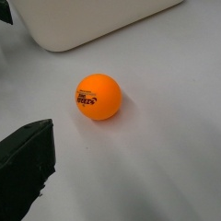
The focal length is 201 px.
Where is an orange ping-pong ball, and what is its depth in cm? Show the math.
Pixel: (99, 97)
Edges: (75, 97), (121, 97)
Apparent size = 121 - 75 = 46 px
Real size ≈ 3.8 cm
Distance = focal length × real size / apparent size = 201 × 3.8 / 46 = 16.6 cm
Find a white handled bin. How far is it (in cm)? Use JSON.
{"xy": [93, 18], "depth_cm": 23.7}
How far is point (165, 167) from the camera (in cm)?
15.3
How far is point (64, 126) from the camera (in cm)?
18.5
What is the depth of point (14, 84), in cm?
22.7
